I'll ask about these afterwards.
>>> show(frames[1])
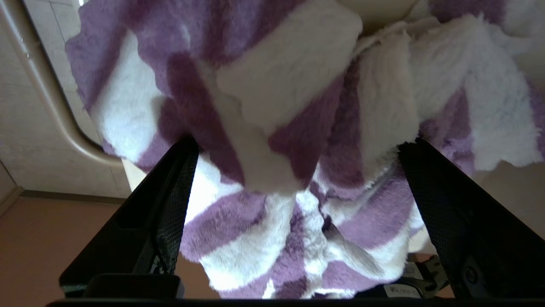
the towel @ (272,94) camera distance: 93mm
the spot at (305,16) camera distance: 89mm
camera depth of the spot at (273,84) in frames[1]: 92mm
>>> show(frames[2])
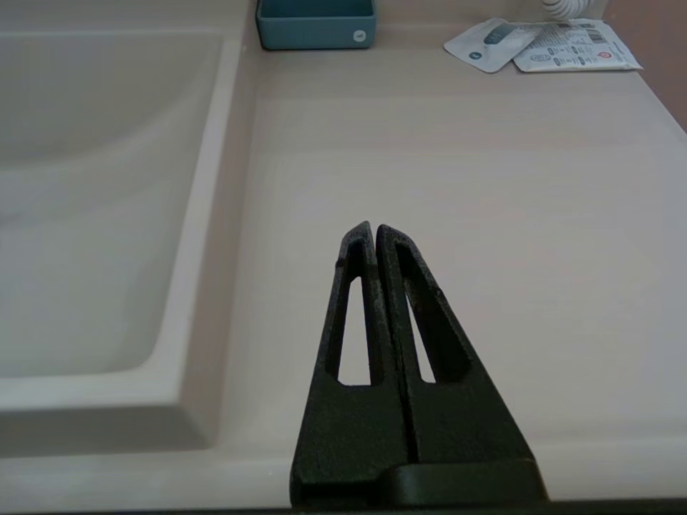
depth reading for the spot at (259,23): 445mm
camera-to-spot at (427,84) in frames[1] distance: 94mm
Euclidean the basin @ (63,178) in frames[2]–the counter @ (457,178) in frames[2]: 367mm
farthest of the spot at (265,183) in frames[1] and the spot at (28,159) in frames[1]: The spot at (28,159) in frames[1]
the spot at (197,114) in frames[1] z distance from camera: 101mm
